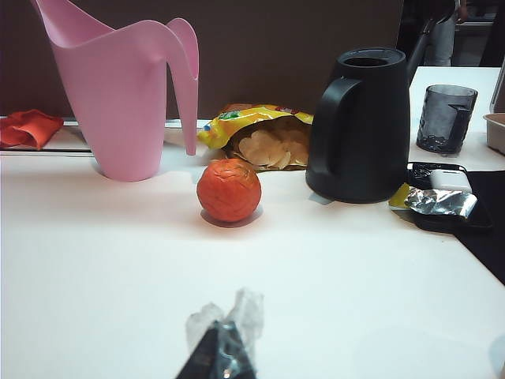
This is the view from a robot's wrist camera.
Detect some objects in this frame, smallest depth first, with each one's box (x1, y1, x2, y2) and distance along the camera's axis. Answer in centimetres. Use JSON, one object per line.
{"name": "orange fruit", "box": [196, 159, 261, 222], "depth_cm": 38.4}
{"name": "silver foil wrapper", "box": [405, 188, 477, 219], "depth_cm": 39.9}
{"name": "black tray", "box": [407, 162, 493, 234], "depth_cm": 40.1}
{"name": "black mug", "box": [306, 48, 410, 203], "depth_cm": 42.4}
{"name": "pink plastic pitcher", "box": [31, 0, 199, 182], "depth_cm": 42.8}
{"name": "white earbud case", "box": [430, 169, 472, 193], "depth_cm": 43.8}
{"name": "yellow chip bag", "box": [197, 103, 313, 171], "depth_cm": 56.4}
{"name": "dark glass mug", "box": [417, 84, 477, 154], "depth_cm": 56.5}
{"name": "red cloth", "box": [0, 110, 63, 150], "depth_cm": 63.0}

